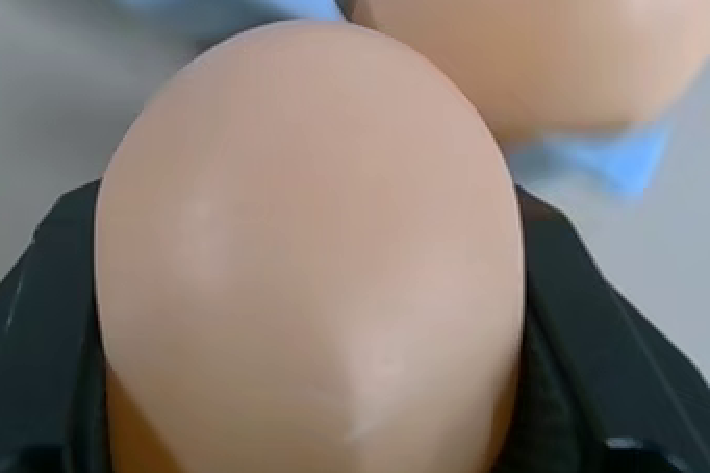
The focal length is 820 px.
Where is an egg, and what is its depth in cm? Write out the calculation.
Position in the image: (311, 221)
Opposite edges: (98, 309), (521, 309)
Span in the image = 521 - 98 = 423 px
True span: about 3.4 cm
Distance = focal length * true span / span in the image = 820 * 3.4 / 423 = 6.6 cm
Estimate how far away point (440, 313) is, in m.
0.061
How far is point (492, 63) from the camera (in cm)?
8.8
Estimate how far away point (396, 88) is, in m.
0.069
